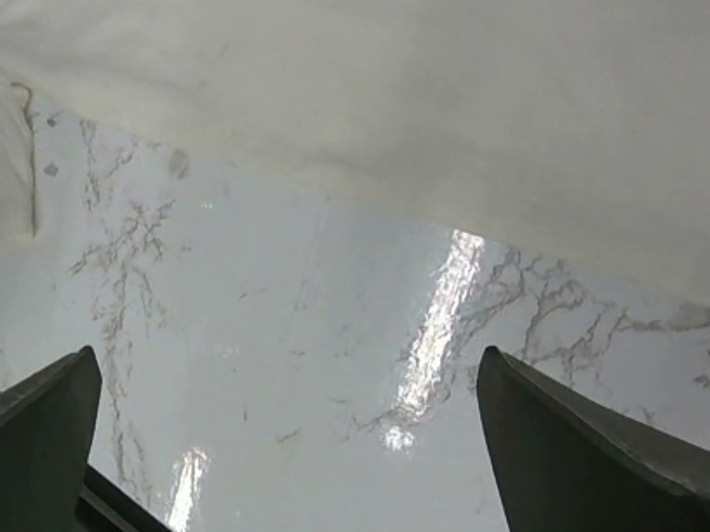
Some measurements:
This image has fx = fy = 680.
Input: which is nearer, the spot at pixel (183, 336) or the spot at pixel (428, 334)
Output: the spot at pixel (428, 334)
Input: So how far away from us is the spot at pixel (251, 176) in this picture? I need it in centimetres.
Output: 27.9 centimeters
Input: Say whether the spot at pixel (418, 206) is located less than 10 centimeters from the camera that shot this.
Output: no
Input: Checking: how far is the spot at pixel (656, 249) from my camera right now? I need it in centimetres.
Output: 20.7 centimeters
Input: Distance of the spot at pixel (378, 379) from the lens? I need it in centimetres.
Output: 25.6 centimeters
